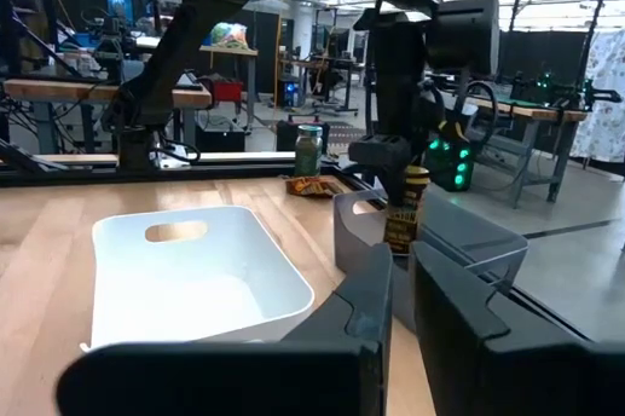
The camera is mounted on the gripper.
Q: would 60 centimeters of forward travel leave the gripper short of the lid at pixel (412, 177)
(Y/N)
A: N
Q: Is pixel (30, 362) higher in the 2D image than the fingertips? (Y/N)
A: N
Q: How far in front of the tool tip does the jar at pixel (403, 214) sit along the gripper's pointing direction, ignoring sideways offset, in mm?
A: 359 millimeters
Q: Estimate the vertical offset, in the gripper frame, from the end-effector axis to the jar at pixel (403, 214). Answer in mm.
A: 137 millimeters down
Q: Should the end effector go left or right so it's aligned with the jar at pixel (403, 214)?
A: right
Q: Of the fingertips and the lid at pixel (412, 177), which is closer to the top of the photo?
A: the lid at pixel (412, 177)
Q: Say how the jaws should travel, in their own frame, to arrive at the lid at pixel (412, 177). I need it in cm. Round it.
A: 6 centimeters right, 9 centimeters down, 36 centimeters forward
